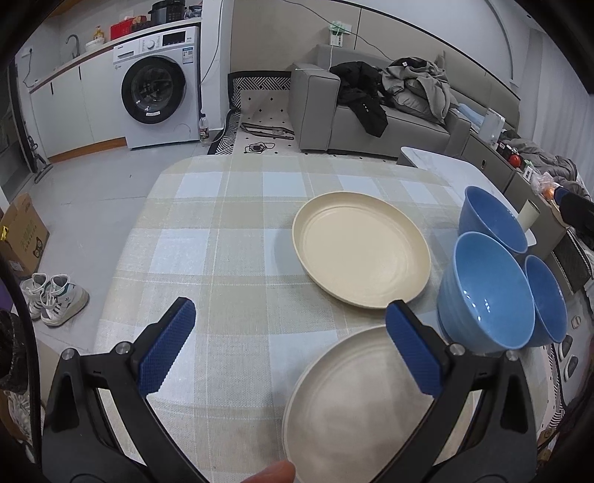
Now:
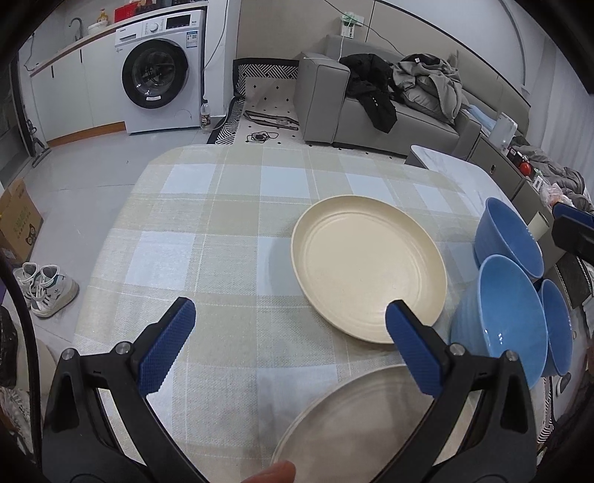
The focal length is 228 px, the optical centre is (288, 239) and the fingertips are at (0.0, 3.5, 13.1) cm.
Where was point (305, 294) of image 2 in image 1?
[307, 272]
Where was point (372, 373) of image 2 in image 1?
[367, 332]
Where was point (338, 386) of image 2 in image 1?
[337, 342]
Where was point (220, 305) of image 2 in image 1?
[235, 285]
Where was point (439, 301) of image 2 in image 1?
[424, 277]
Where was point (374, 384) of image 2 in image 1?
[370, 345]
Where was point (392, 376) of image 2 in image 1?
[385, 335]
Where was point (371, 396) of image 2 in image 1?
[368, 354]
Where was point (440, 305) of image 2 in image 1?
[424, 280]
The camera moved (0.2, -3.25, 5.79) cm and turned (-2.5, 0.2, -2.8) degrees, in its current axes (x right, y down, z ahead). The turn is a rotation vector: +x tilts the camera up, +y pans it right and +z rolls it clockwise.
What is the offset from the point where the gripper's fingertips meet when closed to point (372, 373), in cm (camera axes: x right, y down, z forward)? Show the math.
Same point in image 1: (367, 332)
Lens distortion: too large to triangulate
Depth ~ 19.1 cm
Right of the camera ~ 8.5 cm
Down from the camera ~ 13.6 cm
From the fingertips = (right, down, depth) - fingertips = (8.5, 13.6, 19.1) - (0.0, 3.5, 13.1) = (8.5, 10.1, 6.0) cm
Between the fingers? no
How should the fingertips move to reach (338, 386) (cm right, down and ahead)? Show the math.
Same point in image 1: (337, 342)
Lens distortion: too large to triangulate
Depth ~ 18.3 cm
Right of the camera ~ 4.8 cm
Down from the camera ~ 14.2 cm
From the fingertips = (right, down, depth) - fingertips = (4.8, 14.2, 18.3) - (0.0, 3.5, 13.1) = (4.8, 10.7, 5.2) cm
Between the fingers? no
